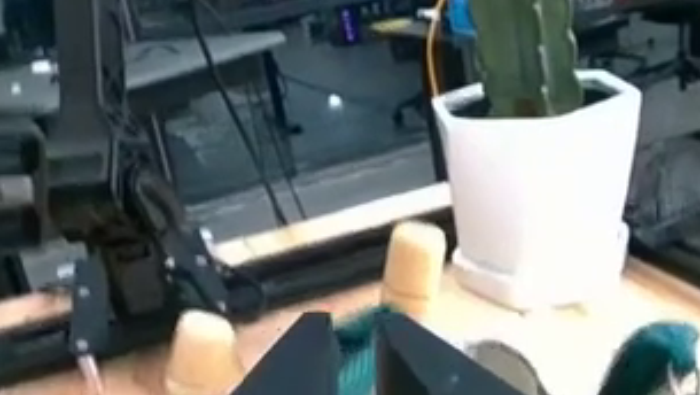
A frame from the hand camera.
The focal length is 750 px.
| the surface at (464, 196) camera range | 53 cm |
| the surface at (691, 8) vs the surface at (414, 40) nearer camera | the surface at (414, 40) |
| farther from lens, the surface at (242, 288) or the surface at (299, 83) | the surface at (299, 83) |
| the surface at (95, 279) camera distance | 64 cm |
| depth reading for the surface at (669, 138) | 339 cm |
